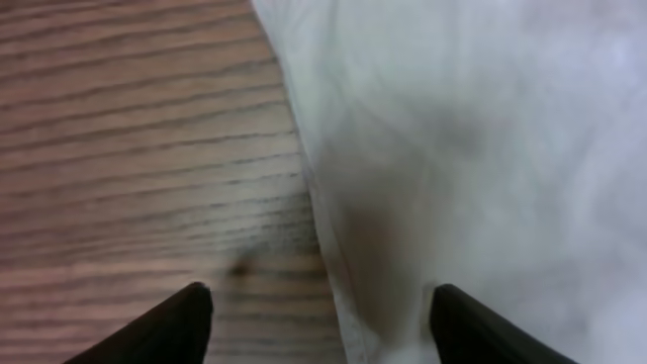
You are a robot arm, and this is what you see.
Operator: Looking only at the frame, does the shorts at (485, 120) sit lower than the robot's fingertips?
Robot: no
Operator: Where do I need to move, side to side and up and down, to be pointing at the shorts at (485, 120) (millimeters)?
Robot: right 65 mm, then up 39 mm
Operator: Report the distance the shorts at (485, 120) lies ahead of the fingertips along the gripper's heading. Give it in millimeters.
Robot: about 55 mm
